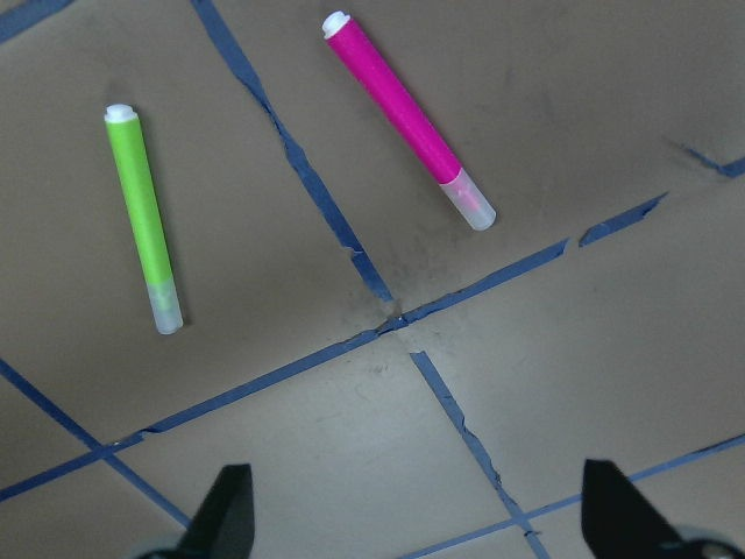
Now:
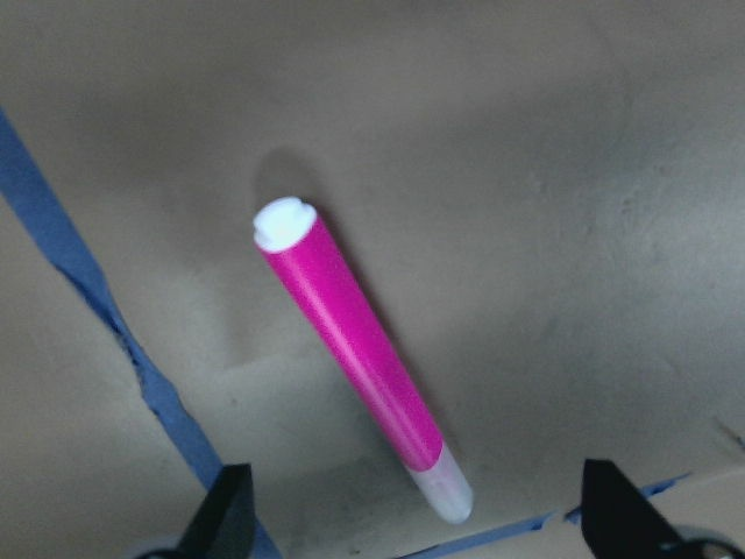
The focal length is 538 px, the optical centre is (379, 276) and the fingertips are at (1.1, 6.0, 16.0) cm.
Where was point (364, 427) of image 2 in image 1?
[413, 168]
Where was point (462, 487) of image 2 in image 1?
[484, 203]
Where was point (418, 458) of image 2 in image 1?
[444, 173]
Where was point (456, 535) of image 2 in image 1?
[500, 265]
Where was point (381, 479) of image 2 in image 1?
[434, 212]
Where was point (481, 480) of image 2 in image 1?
[501, 207]
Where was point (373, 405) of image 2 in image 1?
[408, 136]
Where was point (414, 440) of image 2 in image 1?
[439, 159]
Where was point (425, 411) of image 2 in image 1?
[444, 144]
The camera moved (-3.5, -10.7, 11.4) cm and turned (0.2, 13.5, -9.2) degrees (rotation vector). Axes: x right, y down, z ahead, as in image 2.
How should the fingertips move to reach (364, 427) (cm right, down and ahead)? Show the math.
Match in image 1: (413, 168)
Lens distortion: small
Without the rotation = (413, 168) rotated by (-0.2, -13.5, 9.2) degrees = (303, 166)
Parallax in y = 166 - 427 = -261 px
Pixels from centre = 166 - 276 = -110 px
Depth = (focal length * move down - pixels from centre * move ahead) / parallax = (538 * (-10.7) - (-110) * 11.4) / (-261) = (-5756.6 - (-1254)) / (-261) = -4502.6 / (-261) = 17.3 cm
Right of the camera = (x - centre x) * depth / focal length = (364 - 379) * 17.3 / 538 = -0.5 cm
Down from the camera = (y - centre y) * depth / focal length = (427 - 276) * 17.3 / 538 = 4.9 cm
From the fingertips = (right, down, depth) - fingertips = (-0.5, 4.9, 17.3) - (1.1, 6.0, 16.0) = (-1.6, -1.1, 1.3) cm
Between the fingers? maybe
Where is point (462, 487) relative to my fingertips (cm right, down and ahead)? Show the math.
Match in image 1: (484, 203)
Lens distortion: small
Without the rotation = (484, 203) rotated by (-0.2, -13.5, 9.2) degrees = (366, 214)
Parallax in y = 214 - 487 = -273 px
Pixels from centre = 214 - 276 = -62 px
Depth = (focal length * move down - pixels from centre * move ahead) / parallax = (538 * (-10.7) - (-62) * 11.4) / (-273) = (-5756.6 - (-706.8)) / (-273) = -5049.8 / (-273) = 18.5 cm
Right of the camera = (x - centre x) * depth / focal length = (462 - 379) * 18.5 / 538 = 2.9 cm
Down from the camera = (y - centre y) * depth / focal length = (487 - 276) * 18.5 / 538 = 7.3 cm
From the fingertips = (right, down, depth) - fingertips = (2.9, 7.3, 18.5) - (1.1, 6.0, 16.0) = (1.8, 1.3, 2.5) cm
Between the fingers? no
